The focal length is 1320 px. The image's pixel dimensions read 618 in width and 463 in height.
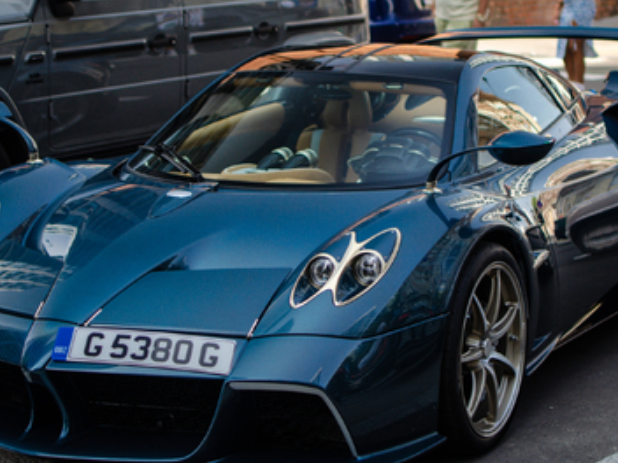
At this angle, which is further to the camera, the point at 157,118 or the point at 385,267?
the point at 157,118

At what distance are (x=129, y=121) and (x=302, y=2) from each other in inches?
67.8

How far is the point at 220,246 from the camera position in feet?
13.9

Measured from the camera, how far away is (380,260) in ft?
13.3

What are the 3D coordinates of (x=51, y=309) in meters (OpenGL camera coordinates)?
(-0.79, -0.24, -4.04)

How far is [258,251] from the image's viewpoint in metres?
4.18

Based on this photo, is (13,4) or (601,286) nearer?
(601,286)

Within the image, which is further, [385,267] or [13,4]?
[13,4]

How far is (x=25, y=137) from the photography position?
5.37m

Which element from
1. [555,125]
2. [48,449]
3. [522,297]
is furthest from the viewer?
[555,125]

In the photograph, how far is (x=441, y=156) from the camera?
15.7 feet

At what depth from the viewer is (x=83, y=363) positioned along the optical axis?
3861 millimetres

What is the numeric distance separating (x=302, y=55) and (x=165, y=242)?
5.12ft

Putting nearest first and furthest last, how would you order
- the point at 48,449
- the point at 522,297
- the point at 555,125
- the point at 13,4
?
the point at 48,449, the point at 522,297, the point at 555,125, the point at 13,4

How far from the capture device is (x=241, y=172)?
4.90 meters

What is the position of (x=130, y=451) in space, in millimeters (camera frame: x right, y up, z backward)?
(-515, -637, -3837)

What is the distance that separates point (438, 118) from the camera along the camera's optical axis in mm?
4932

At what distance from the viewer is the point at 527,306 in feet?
15.2

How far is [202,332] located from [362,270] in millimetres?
533

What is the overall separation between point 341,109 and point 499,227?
89 centimetres

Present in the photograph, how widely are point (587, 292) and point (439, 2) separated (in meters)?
7.64

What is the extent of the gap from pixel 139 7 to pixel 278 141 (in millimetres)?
2861

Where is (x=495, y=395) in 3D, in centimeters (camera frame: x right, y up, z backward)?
(63, -55, -448)
